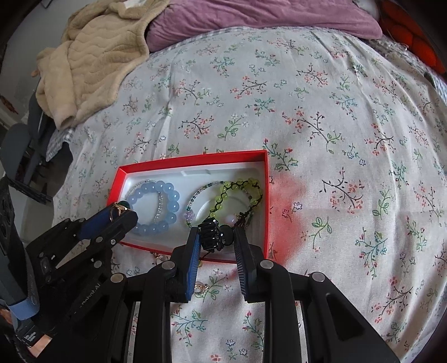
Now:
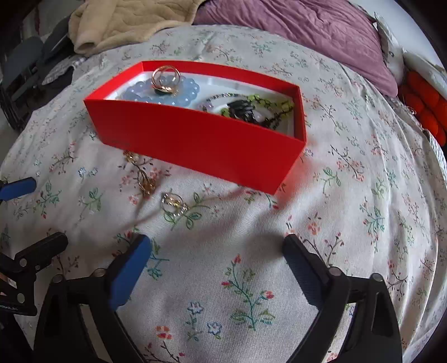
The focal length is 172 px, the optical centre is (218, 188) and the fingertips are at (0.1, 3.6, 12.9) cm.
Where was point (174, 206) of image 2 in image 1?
[199, 288]
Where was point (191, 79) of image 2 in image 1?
[169, 184]
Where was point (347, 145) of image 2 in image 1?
[343, 164]
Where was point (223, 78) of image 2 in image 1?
[194, 166]
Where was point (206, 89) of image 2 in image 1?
[184, 183]
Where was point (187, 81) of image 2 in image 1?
[167, 188]
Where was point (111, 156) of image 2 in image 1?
[143, 256]
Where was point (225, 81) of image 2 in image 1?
[196, 170]
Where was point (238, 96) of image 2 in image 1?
[212, 187]
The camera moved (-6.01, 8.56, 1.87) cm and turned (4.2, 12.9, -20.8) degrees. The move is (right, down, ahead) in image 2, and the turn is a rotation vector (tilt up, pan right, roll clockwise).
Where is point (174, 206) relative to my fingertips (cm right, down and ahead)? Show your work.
Same point in image 1: (199, 288)
Lens distortion: too large to triangulate
Estimated depth ≈ 12.3 cm
Right of the camera ≈ -3.3 cm
Down from the camera ≈ 1.3 cm
From the fingertips = (right, down, depth) − fingertips = (-3.3, 1.3, 12.3) − (0.1, 3.6, 12.9) = (-3.4, -2.3, -0.6) cm
If I closed now, would that point be between the fingertips? no
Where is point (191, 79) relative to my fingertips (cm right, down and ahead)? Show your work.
Same point in image 1: (169, 184)
Lens distortion: too large to triangulate
Estimated depth ≈ 13.9 cm
Right of the camera ≈ -2.6 cm
Down from the camera ≈ -10.4 cm
From the fingertips = (right, down, depth) − fingertips = (-2.6, -10.4, 13.9) − (0.1, 3.6, 12.9) = (-2.7, -14.0, 1.0) cm
If I closed now, would that point be between the fingertips? no
